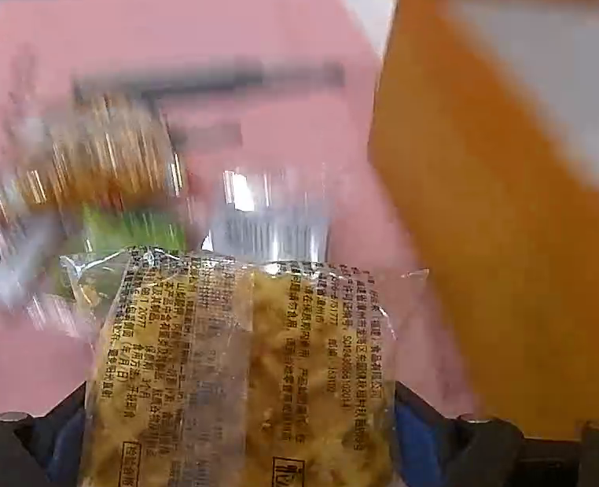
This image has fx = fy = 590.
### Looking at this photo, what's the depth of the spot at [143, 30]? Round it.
Roughly 0.40 m from the viewpoint.

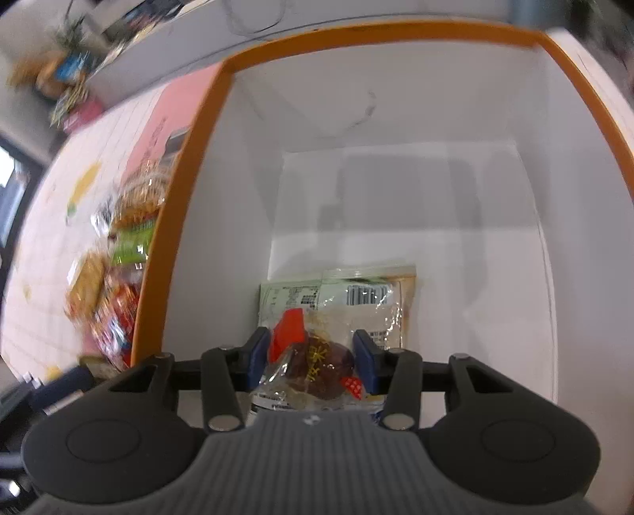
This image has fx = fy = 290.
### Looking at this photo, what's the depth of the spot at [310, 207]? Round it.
Roughly 0.23 m from the viewpoint.

